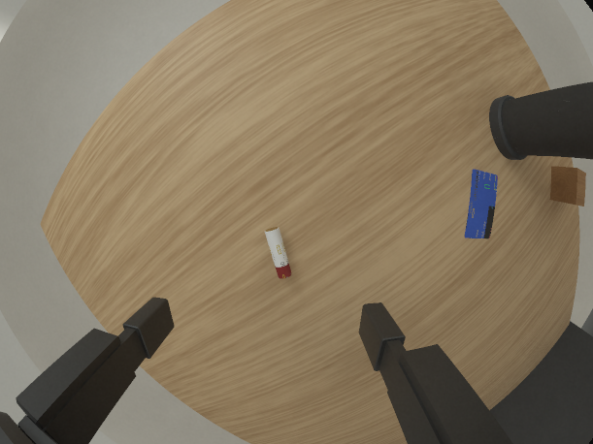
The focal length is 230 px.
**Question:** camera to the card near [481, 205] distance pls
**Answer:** It's roughly 22.5 cm from the lens.

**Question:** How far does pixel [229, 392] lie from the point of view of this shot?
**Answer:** Around 27.3 cm.

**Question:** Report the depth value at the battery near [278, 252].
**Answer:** 21.6 cm or so.

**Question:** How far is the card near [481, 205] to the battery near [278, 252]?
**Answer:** They're about 25.8 cm apart.

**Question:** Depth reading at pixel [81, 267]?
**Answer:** That's 23.0 cm.

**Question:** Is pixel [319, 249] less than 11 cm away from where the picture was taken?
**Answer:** no

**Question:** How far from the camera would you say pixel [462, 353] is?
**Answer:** 27.5 cm or so.

